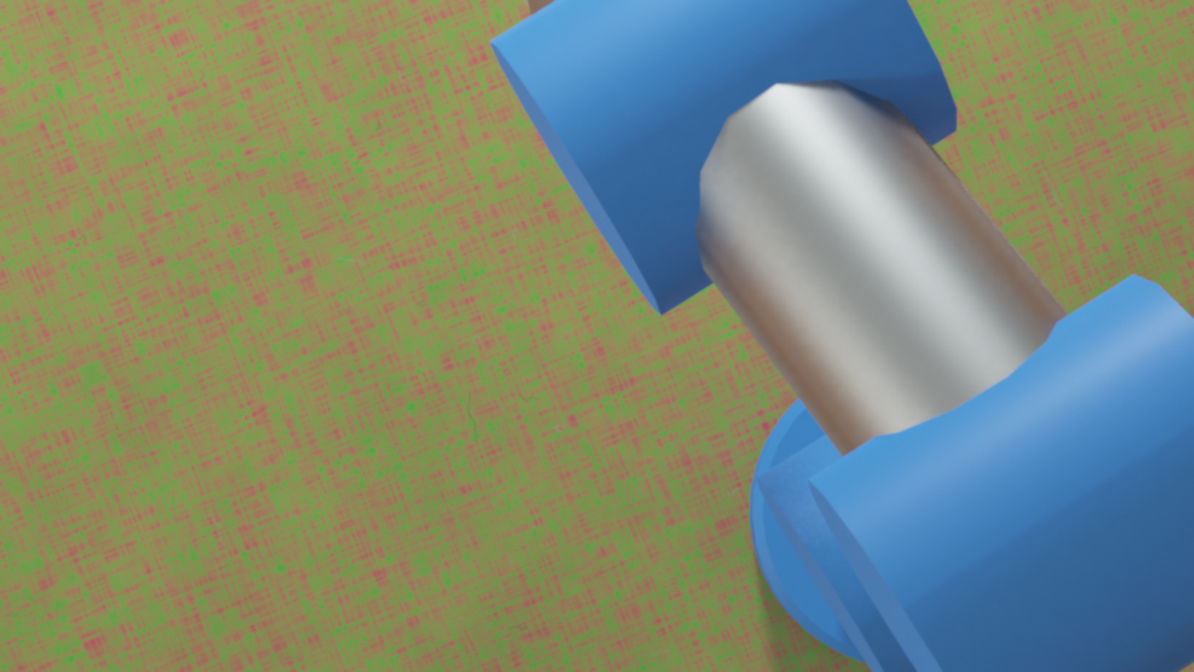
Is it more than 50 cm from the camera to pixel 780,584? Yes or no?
yes
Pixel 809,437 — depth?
About 120 cm.
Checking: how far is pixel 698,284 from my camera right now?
Its depth is about 88 cm.
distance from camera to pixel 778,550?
Estimated at 120 cm.
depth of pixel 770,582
The depth is 120 cm.
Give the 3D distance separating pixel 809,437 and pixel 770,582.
It comes to 6 cm.
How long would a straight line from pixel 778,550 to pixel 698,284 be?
The distance is about 34 cm.
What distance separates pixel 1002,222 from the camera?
Close to 124 cm.
